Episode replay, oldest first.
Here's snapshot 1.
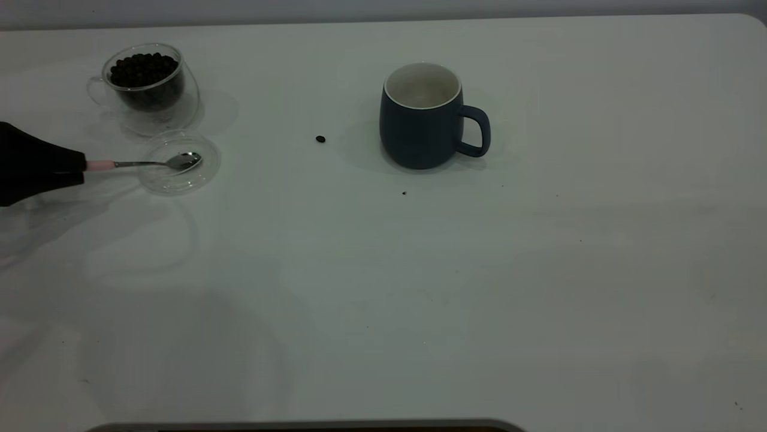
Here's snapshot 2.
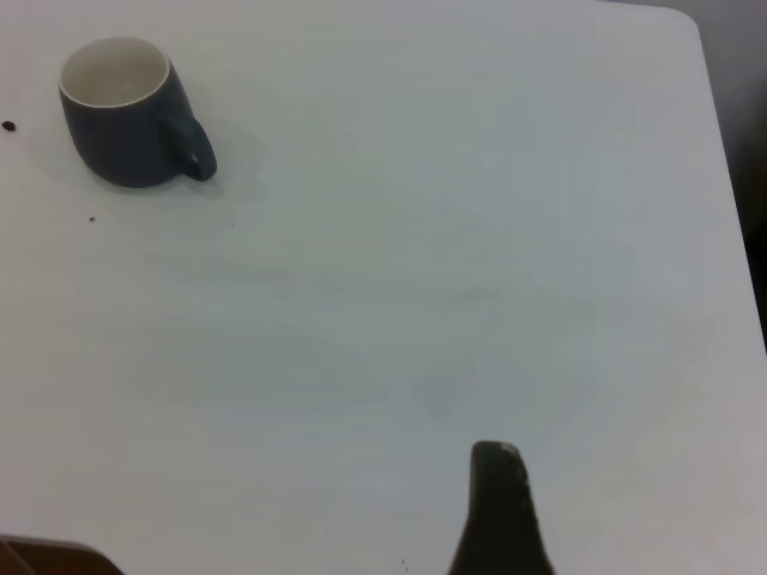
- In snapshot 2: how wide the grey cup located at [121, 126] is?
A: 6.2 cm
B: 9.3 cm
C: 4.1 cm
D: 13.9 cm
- B
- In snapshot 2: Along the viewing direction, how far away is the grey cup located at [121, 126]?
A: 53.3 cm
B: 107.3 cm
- A
